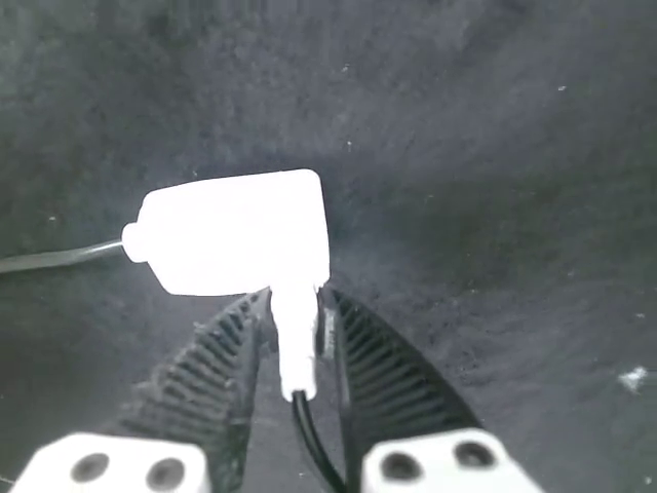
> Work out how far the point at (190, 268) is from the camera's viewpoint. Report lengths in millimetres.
141 millimetres from the camera.
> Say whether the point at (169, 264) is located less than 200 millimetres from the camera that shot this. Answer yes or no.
Yes
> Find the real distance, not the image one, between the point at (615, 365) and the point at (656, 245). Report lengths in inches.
Straight line: 2.0 inches.
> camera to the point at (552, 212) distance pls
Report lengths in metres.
Around 0.142 metres.
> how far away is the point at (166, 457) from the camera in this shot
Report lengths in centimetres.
Its depth is about 7.5 centimetres.
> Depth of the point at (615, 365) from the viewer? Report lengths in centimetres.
17.2 centimetres or so.
